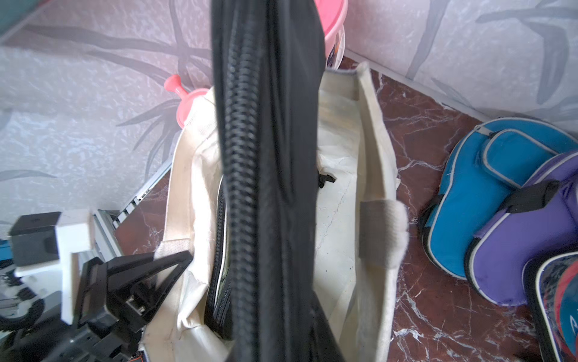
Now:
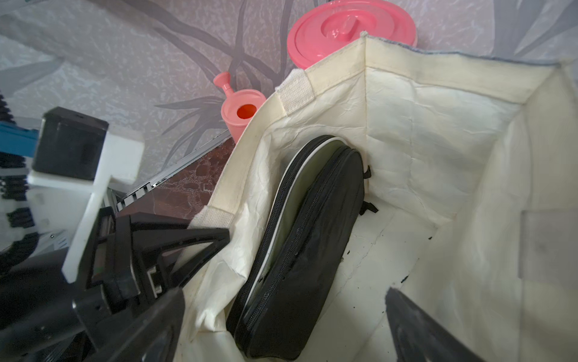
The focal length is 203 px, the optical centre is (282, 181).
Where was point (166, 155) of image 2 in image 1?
[144, 167]
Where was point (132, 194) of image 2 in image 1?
[123, 210]
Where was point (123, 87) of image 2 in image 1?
[78, 118]
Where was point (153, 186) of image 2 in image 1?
[140, 199]
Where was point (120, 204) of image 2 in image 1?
[115, 222]
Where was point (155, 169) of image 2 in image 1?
[138, 182]
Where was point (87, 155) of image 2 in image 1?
moved
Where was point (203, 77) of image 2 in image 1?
[155, 84]
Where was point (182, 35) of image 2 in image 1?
[118, 50]
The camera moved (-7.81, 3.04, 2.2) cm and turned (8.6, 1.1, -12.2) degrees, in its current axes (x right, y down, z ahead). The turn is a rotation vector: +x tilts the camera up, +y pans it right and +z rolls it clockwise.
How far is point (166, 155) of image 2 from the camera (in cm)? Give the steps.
Same point in image 1: (144, 167)
Lens distortion: small
Without the rotation = (144, 167) rotated by (-8.6, -1.1, 12.2) degrees = (143, 168)
Parallax in x = 143 - 166 = -23 px
Pixels from centre = 143 - 282 = -139 px
Depth = (focal length * move right - pixels from centre * move ahead) / parallax = (203 * (-7.81) - (-139) * 2.2) / (-23) = (-1585.43 - (-305.8)) / (-23) = -1279.63 / (-23) = 55.6 cm
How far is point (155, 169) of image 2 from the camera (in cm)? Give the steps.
Same point in image 1: (138, 182)
Lens distortion: small
Without the rotation = (138, 182) rotated by (-8.6, -1.1, 12.2) degrees = (132, 181)
Parallax in x = 132 - 155 = -23 px
Pixels from centre = 132 - 282 = -150 px
Depth = (focal length * move right - pixels from centre * move ahead) / parallax = (203 * (-7.81) - (-150) * 2.2) / (-23) = (-1585.43 - (-330)) / (-23) = -1255.43 / (-23) = 54.6 cm
